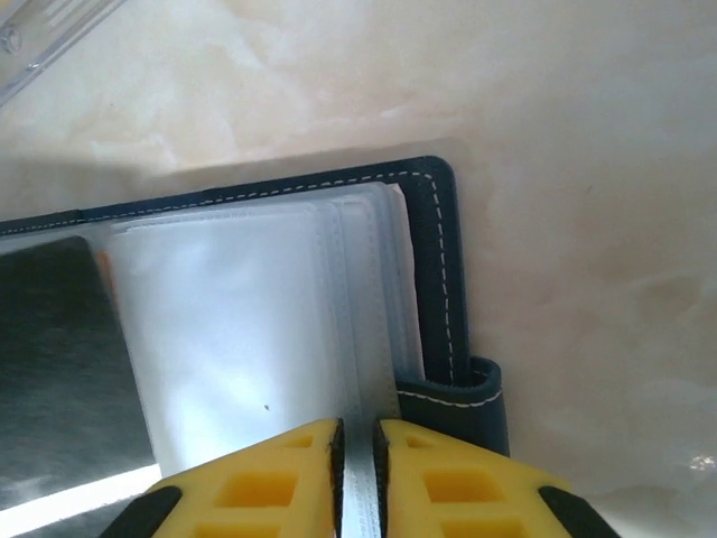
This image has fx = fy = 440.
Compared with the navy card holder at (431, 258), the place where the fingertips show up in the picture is lower.
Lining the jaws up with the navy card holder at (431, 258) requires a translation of 1.3 cm right and 3.8 cm up.
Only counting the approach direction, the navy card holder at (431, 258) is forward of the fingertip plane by 0.9 cm.
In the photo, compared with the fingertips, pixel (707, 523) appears lower.
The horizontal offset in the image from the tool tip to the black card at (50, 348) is 9.0 cm left.
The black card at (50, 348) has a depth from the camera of 12.7 cm.
